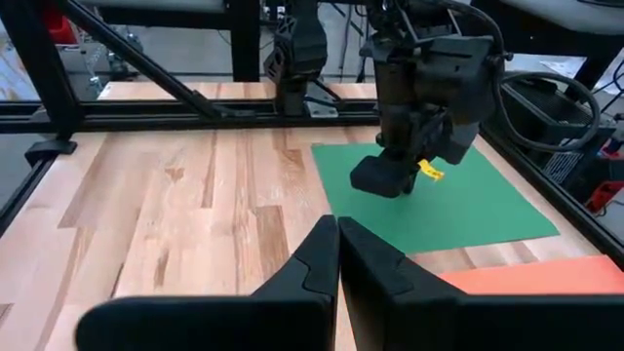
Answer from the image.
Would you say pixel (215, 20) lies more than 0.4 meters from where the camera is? yes
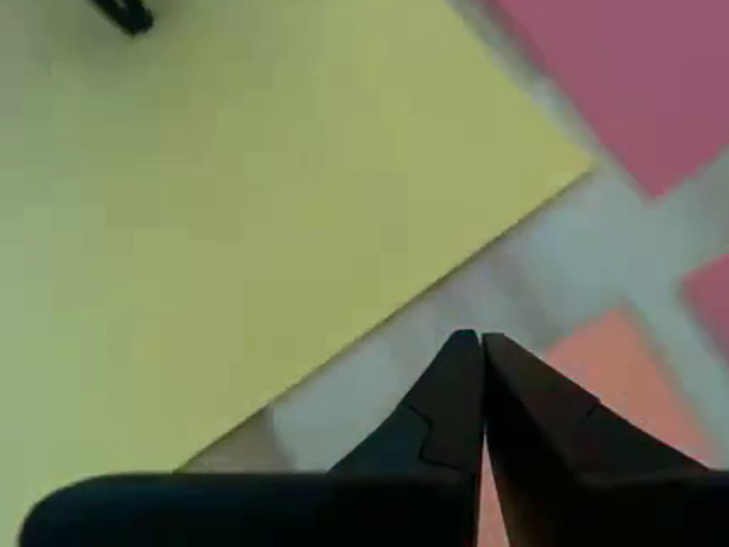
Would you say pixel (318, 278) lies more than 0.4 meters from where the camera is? no
